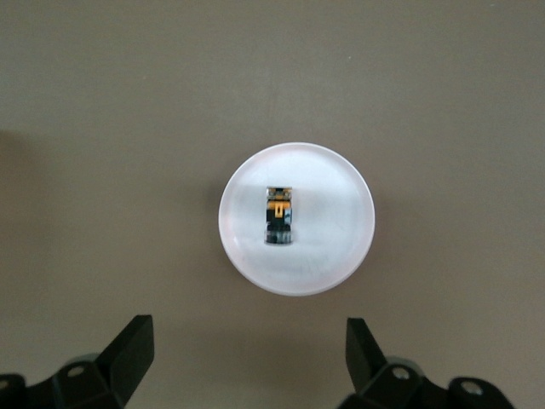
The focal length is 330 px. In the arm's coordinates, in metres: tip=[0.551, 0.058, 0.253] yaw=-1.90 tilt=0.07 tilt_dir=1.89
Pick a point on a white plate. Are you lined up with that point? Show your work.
White plate: at (332, 200)
Going straight down, the gripper lands at: (274, 229)
Error right in the picture ≈ 0.069 m
Error up in the picture ≈ 0.027 m
Picture right, in the arm's axes = (cos(yaw), sin(yaw)) = (cos(-1.90), sin(-1.90)) = (-0.323, -0.946)
Picture up, in the arm's axes = (-sin(yaw), cos(yaw)) = (0.946, -0.323)
Move = error right × picture right + error up × picture up = 0.069 × (-0.323, -0.946) + 0.027 × (0.946, -0.323) = (0.003, -0.074) m
Goal = tip + move = (0.551, 0.058) + (0.003, -0.074) = (0.554, -0.016) m
Distance to move = √(0.003² + (-0.074)²) = 0.074 m
Lined up (within 0.02 m)? 0.074 ≥ 0.02, so no
